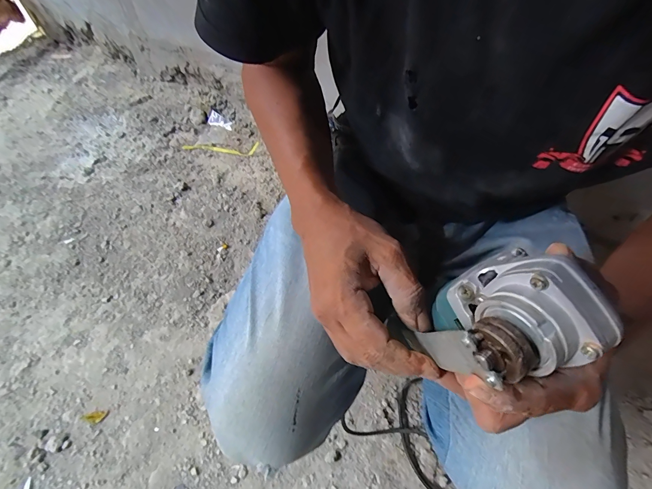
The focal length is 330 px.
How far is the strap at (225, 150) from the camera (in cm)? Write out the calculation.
Opposite edges: (181, 148), (259, 145)
True size ≈ 23.5 cm
Size in pixels = √((259 - 181)² + (148 - 145)²) = 78 px
Distance from the camera = focal length × true size / size in pixels = 330 × 23.5 / 78 = 99.4 cm
